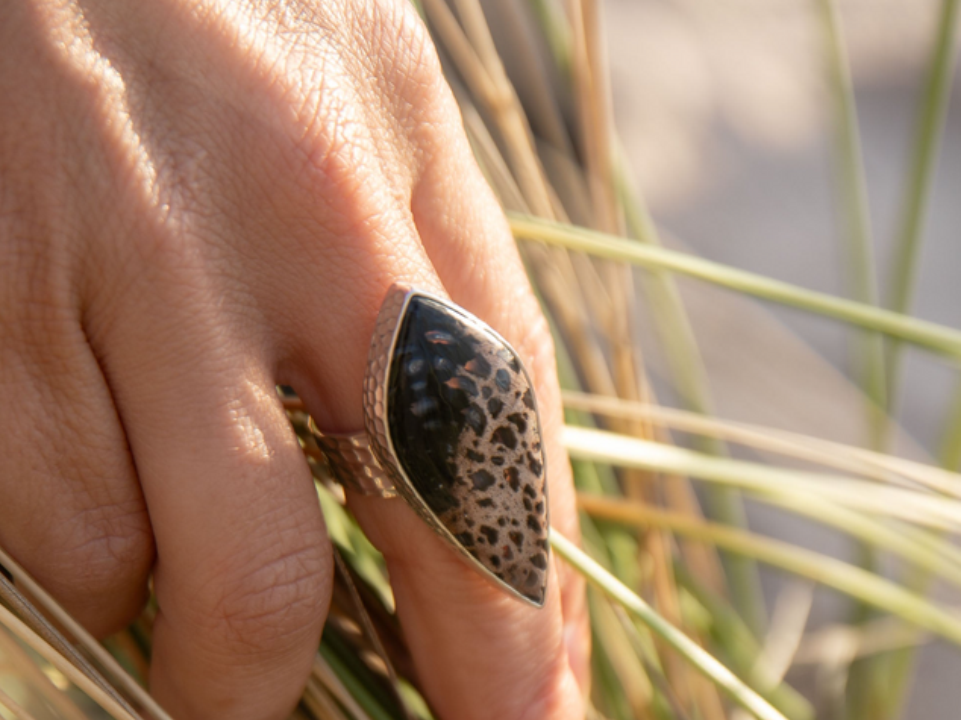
lens-to-ring @ (452,437) distance - 151 millimeters
the silver bezel setting @ (381,411) range from camera - 150 millimeters
point (437,450) depth - 151 millimeters
depth at point (434,399) - 149 millimeters
real distance the silver bezel setting @ (381,411) to the ring @ (452,437) - 8 millimeters
